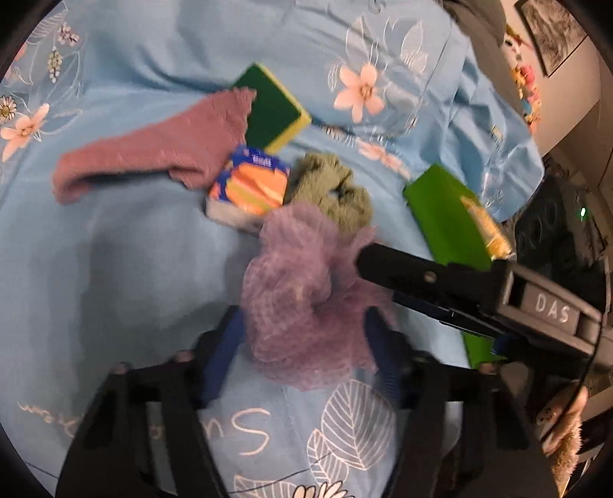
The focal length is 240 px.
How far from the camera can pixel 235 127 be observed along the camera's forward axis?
203mm

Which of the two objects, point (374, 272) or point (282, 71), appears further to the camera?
point (282, 71)

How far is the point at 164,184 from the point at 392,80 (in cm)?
33.8

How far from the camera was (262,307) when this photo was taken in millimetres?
121

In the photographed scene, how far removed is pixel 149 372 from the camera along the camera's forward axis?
0.207ft

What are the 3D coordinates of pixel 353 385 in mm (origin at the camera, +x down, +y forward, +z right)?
(96, 145, 33)

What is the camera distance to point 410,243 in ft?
0.87

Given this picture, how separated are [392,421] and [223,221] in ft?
0.66

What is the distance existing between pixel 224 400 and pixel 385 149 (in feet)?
1.48

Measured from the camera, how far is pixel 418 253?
26.4 centimetres

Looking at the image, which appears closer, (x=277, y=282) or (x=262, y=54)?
(x=277, y=282)

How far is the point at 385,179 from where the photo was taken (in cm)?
29.7

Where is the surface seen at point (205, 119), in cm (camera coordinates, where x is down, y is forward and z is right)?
(-13.6, 20.0, -10.5)

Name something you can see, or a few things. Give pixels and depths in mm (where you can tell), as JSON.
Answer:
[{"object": "green box", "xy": [444, 214], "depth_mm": 263}, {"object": "green-yellow sponge", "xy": [274, 111], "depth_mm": 192}, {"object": "blue-orange tissue pack", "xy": [249, 187], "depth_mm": 161}, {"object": "blue floral sheet", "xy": [115, 268], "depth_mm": 112}, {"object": "olive scrunchie", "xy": [329, 191]}, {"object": "mauve cloth", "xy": [153, 145], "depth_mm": 132}]

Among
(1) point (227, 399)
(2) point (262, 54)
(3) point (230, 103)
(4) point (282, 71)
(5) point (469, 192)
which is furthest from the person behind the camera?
(5) point (469, 192)

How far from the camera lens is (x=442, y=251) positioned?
26.6 cm

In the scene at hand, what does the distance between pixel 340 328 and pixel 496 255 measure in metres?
0.24

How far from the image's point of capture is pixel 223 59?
0.681 feet
